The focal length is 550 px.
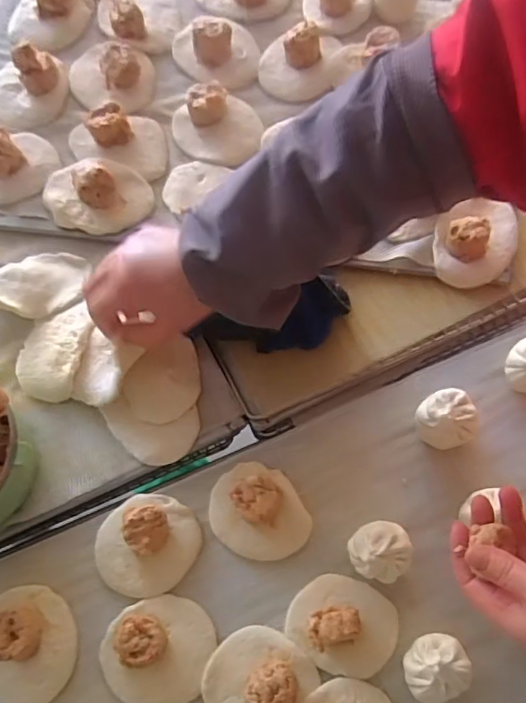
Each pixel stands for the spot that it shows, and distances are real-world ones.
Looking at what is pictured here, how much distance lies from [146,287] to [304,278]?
126 mm

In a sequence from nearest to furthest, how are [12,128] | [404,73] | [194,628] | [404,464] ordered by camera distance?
[404,73] → [194,628] → [404,464] → [12,128]

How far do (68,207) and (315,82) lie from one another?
0.306m

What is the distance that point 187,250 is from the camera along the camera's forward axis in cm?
44.4

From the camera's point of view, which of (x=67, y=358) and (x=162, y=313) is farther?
(x=67, y=358)

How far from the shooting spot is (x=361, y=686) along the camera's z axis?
1.340 feet

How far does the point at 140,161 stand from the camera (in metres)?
0.648

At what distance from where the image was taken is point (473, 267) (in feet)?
1.823

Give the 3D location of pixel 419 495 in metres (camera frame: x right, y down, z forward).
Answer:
(0.147, 0.135, 0.485)

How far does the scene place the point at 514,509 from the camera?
35.9 centimetres

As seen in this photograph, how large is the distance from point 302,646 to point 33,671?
0.221m

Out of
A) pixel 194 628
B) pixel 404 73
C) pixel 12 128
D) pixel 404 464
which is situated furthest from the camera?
pixel 12 128

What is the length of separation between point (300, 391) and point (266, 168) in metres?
0.199

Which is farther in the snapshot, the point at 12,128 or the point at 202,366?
the point at 12,128

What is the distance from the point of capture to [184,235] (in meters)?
0.465

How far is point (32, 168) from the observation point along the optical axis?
0.646 m

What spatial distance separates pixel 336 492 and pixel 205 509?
121 millimetres

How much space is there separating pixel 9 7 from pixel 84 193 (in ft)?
1.024

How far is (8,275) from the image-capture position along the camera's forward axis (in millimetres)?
577

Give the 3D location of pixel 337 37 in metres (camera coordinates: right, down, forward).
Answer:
(0.092, -0.343, 0.716)

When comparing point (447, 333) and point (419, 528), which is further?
point (447, 333)

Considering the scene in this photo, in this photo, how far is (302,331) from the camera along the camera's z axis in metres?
0.532

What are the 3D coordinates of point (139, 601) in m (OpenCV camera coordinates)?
(-0.106, 0.217, 0.452)
